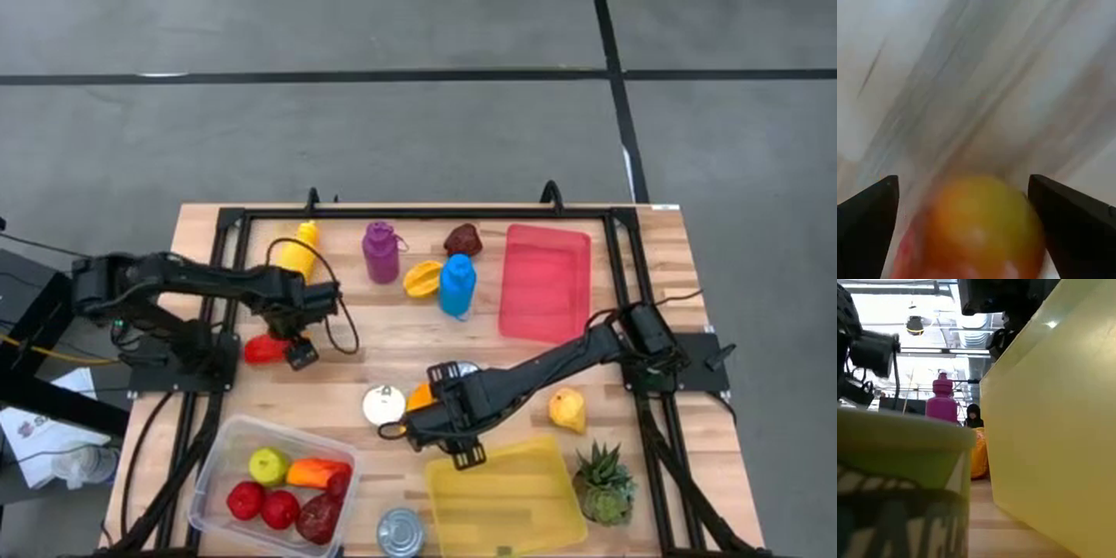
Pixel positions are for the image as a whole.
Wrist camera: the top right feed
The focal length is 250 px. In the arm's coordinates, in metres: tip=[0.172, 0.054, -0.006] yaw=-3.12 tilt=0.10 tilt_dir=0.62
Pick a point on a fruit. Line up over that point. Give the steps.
Fruit: pixel (982, 225)
Spot straight below the gripper: (968, 185)
Gap right in the image: about 0.005 m
Gap up in the image: about 0.003 m
Image right, in the arm's axes = (cos(yaw), sin(yaw)) = (cos(-3.12), sin(-3.12)) = (-1.000, -0.022)
Image up, in the arm's axes = (-sin(yaw), cos(yaw)) = (0.022, -1.000)
Move = gap right * image right + gap up * image up = 0.005 * (-1.000, -0.022) + 0.003 * (0.022, -1.000) = (-0.005, -0.003) m
New position = tip + move = (0.172, 0.054) + (-0.005, -0.003) = (0.167, 0.051) m
Length of the move = sqrt((-0.005)^2 + (-0.003)^2) = 0.006 m
Lined up before the move (within 0.02 m)? 0.006 < 0.02, so yes
